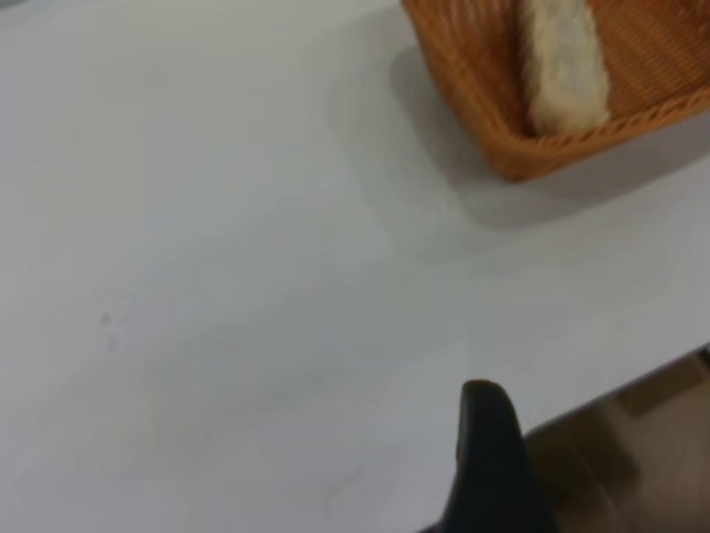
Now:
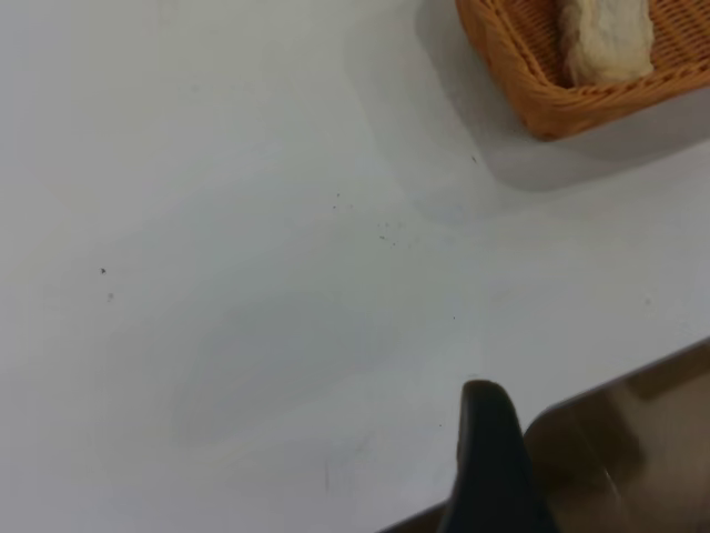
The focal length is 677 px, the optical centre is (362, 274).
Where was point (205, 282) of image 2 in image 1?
[207, 329]
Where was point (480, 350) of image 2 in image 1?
[464, 380]
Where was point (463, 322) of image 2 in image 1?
[447, 355]
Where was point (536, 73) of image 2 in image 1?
[498, 128]
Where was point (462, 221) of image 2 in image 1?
[442, 260]
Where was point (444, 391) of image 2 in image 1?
[432, 420]
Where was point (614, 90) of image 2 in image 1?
[571, 139]
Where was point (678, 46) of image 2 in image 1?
[633, 91]
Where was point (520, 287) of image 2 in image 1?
[498, 319]
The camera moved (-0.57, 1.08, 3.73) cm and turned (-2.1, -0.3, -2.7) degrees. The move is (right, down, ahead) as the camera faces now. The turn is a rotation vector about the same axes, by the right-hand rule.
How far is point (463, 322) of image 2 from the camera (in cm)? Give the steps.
Same point in image 1: (447, 355)
Lens distortion: small
Corrected for the turn = (447, 355) rotated by (2.1, 0.3, 2.7) degrees = (447, 334)
Disparity in x = 447 - 463 = -16 px
Pixels from centre = 447 - 362 = 85 px
Depth = (focal length * move right - pixels from centre * move ahead) / disparity = (677 * (-0.57) - 85 * 3.73) / (-16) = (-385.89 - 317.05) / (-16) = -702.94 / (-16) = 43.9 cm
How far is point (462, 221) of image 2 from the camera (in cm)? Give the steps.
Same point in image 1: (442, 260)
Lens distortion: small
Corrected for the turn = (442, 260) rotated by (2.1, 0.3, 2.7) degrees = (447, 239)
Disparity in y = 239 - 221 = 18 px
Pixels from centre = 239 - 274 = -35 px
Depth = (focal length * move down - pixels from centre * move ahead) / disparity = (677 * 1.08 - (-35) * 3.73) / 18 = (731.16 - (-130.55)) / 18 = 861.71 / 18 = 47.9 cm
